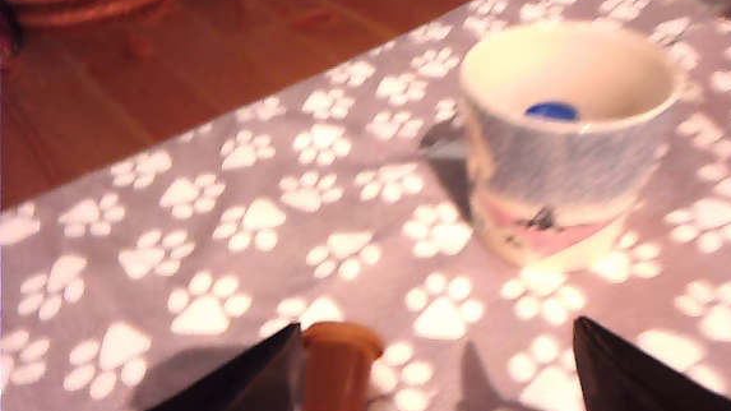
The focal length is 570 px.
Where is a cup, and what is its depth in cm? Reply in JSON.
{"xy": [554, 185], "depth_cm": 21.2}
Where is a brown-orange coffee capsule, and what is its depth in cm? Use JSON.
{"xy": [341, 349], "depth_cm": 19.6}
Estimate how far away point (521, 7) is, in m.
0.445
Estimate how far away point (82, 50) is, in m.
0.429
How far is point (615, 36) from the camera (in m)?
0.242
